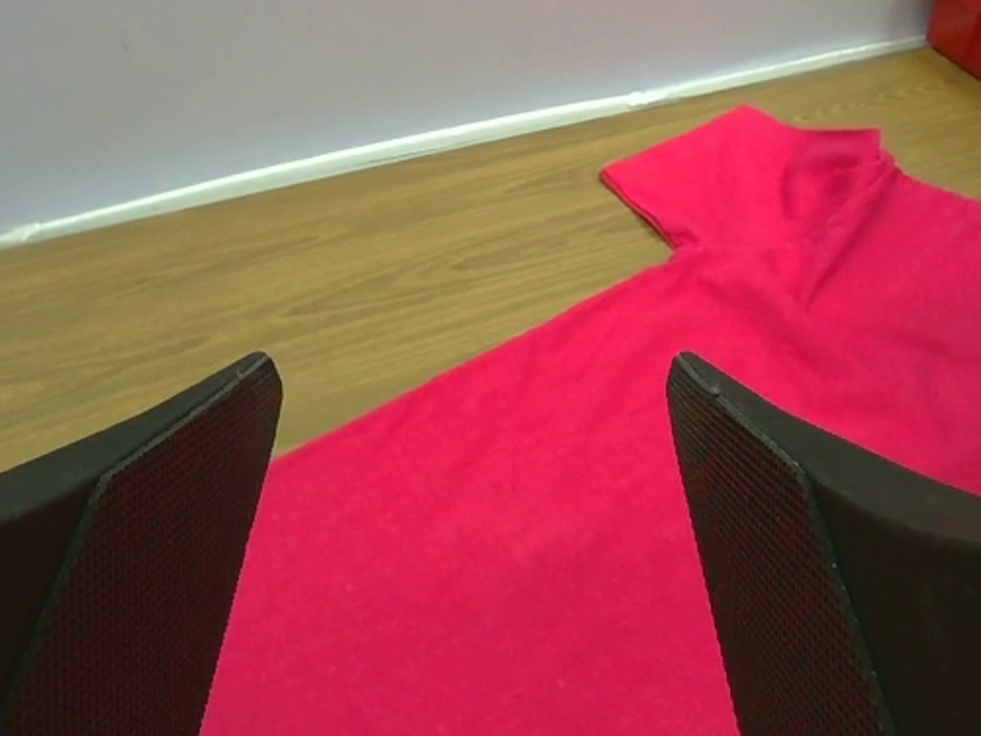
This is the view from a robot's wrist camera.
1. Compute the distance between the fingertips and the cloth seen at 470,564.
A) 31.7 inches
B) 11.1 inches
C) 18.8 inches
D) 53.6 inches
B
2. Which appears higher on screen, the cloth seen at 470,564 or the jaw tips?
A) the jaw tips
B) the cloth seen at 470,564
A
